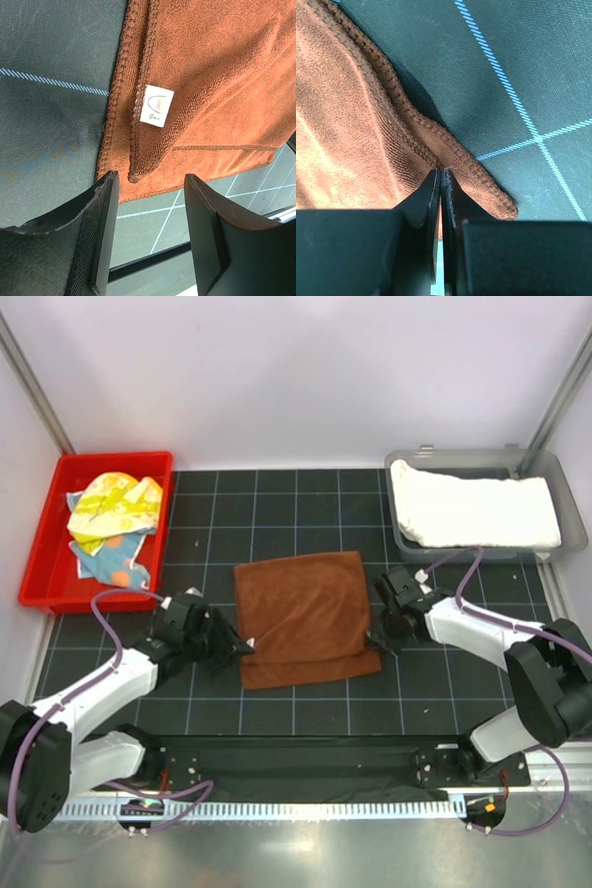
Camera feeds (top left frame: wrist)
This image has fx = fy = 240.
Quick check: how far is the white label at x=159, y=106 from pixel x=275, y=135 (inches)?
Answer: Straight line: 8.2 in.
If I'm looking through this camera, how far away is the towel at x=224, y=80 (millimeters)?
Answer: It's roughly 172 mm from the lens.
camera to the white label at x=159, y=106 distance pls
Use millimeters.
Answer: Depth: 156 mm.
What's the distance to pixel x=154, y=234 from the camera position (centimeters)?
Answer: Close to 27.3 cm.
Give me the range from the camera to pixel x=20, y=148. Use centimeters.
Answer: That's 13.9 cm.
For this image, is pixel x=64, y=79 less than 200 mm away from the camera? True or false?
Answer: True
